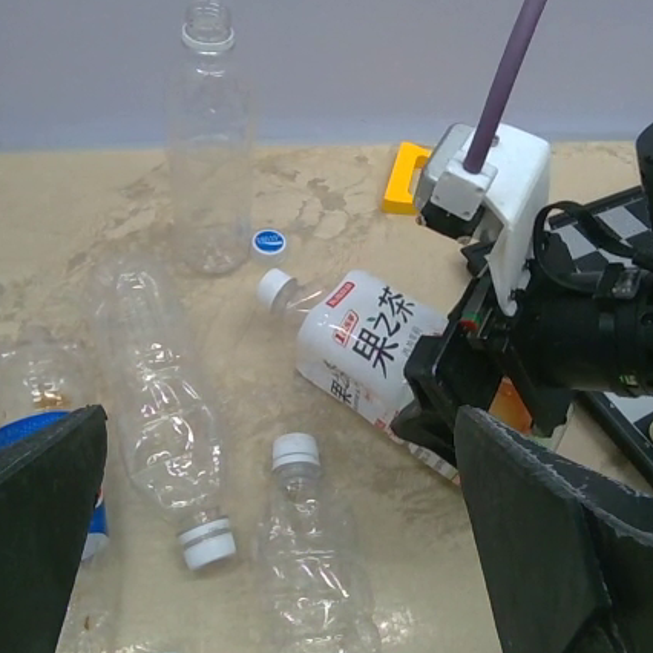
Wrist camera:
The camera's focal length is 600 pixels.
**Looking at the gripper camera image, is the white bottle cap seen at x=207, y=543 wider than 0.68 inches?**
Yes.

**Which way should someone move the white bottle cap seen at x=207, y=543 so it appears centred left-to-right in the photo, with the camera unchanged?**
Right.

